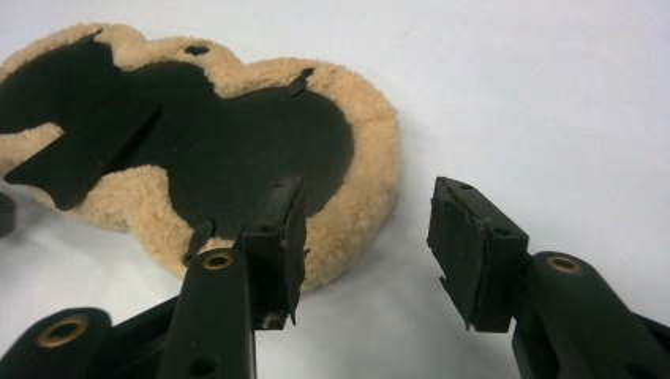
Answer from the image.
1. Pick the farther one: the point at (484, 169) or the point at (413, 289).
The point at (484, 169).
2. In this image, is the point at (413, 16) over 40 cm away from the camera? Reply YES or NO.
NO.
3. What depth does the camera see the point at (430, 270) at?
Around 14.8 cm.
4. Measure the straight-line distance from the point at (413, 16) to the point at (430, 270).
Around 18.5 cm.
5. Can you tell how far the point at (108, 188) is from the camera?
Around 15.5 cm.
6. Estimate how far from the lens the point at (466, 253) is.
Around 8.2 cm.
